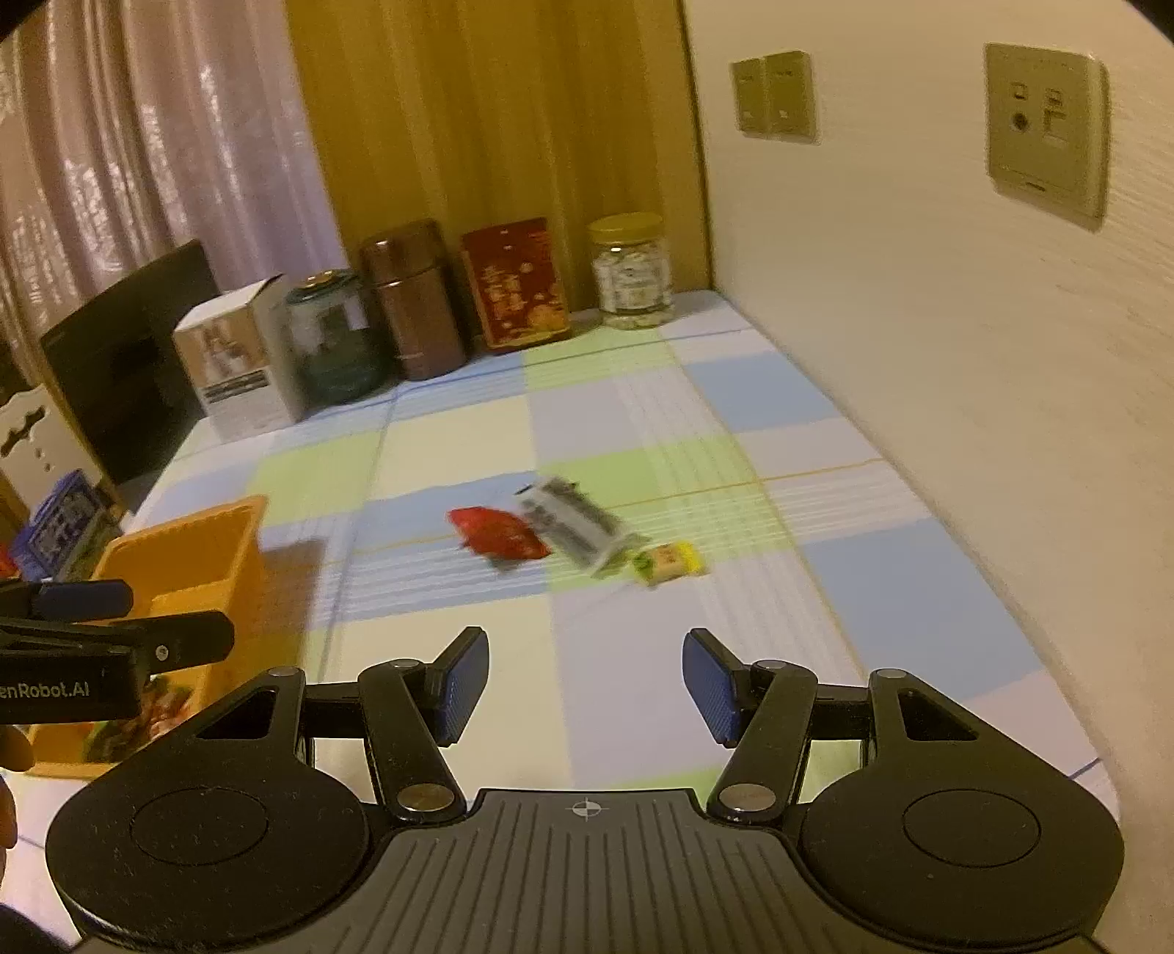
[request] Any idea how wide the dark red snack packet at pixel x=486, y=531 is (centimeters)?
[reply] 3.3cm
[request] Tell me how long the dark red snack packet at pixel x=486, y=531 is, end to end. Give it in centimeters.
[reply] 6.5cm
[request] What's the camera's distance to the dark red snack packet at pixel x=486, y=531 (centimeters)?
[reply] 37.8cm
